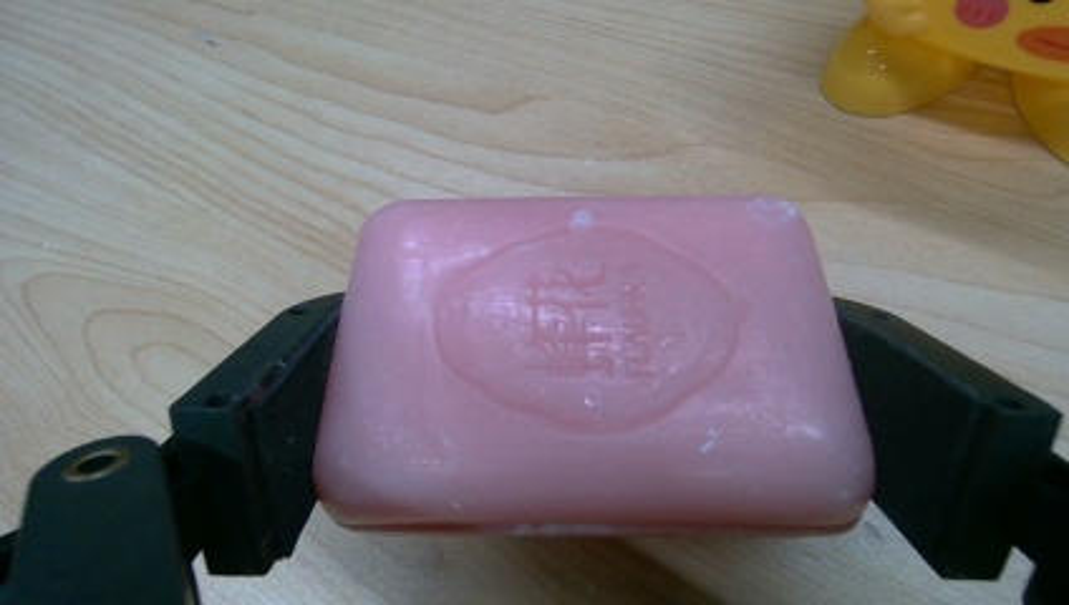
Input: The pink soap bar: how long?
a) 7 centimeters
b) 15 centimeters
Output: a
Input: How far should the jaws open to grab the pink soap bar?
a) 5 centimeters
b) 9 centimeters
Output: a
